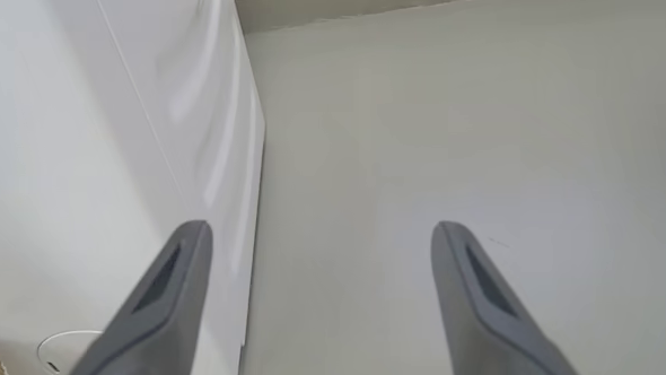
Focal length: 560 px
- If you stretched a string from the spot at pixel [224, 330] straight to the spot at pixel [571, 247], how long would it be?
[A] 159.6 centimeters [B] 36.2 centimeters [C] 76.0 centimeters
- [B] 36.2 centimeters
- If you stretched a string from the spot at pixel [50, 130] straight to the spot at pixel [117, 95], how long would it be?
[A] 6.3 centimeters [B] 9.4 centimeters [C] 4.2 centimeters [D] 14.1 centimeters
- [C] 4.2 centimeters
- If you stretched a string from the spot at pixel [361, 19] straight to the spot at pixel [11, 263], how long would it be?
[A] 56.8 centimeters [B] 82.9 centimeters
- [B] 82.9 centimeters
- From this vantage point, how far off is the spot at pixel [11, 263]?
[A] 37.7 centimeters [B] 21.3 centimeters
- [A] 37.7 centimeters
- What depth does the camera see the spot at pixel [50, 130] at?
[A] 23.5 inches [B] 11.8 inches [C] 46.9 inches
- [B] 11.8 inches
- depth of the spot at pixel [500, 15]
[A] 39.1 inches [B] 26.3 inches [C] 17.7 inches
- [A] 39.1 inches
